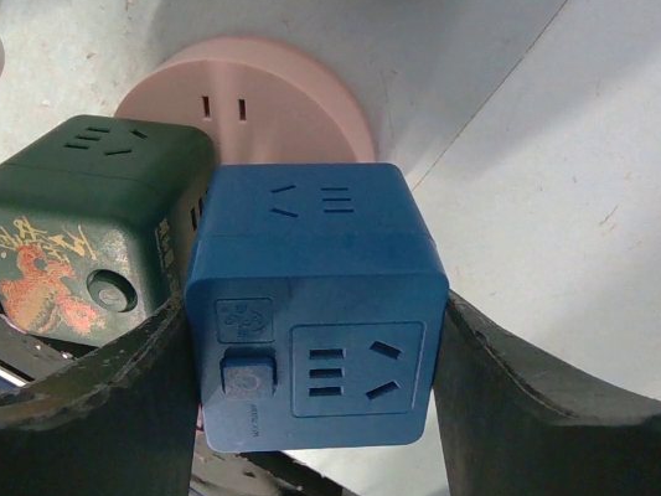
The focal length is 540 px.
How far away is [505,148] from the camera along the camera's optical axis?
19.9cm

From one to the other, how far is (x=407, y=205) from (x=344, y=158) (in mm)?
46

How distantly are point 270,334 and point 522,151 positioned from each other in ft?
0.419

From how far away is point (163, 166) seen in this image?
0.157 metres

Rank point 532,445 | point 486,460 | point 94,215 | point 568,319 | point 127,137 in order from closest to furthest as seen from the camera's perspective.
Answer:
1. point 532,445
2. point 486,460
3. point 94,215
4. point 127,137
5. point 568,319

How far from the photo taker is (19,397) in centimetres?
7.8

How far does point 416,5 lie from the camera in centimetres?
17.6

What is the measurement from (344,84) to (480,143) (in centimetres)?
5.5

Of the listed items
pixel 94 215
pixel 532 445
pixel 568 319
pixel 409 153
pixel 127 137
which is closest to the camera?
pixel 532 445

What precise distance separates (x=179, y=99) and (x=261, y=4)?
0.146ft

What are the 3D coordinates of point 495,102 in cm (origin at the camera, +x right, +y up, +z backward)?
(5.9, 5.2, -19.0)

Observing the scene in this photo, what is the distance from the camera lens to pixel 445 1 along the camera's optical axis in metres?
0.174

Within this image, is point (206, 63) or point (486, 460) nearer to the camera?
point (486, 460)

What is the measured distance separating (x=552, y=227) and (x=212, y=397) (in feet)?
0.496

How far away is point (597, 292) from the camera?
0.228 m

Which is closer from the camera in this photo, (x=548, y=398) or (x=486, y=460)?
(x=548, y=398)

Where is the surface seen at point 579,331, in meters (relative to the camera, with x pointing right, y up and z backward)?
(0.112, -0.037, -0.241)

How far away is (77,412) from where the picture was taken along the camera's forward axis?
0.070 meters

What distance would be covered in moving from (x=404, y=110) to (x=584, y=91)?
2.43 inches

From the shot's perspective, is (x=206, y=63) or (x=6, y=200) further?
(x=206, y=63)

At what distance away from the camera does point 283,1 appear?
182 millimetres

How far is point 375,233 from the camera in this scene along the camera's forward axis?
128 mm

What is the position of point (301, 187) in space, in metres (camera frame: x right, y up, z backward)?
(-0.008, 0.017, -0.147)
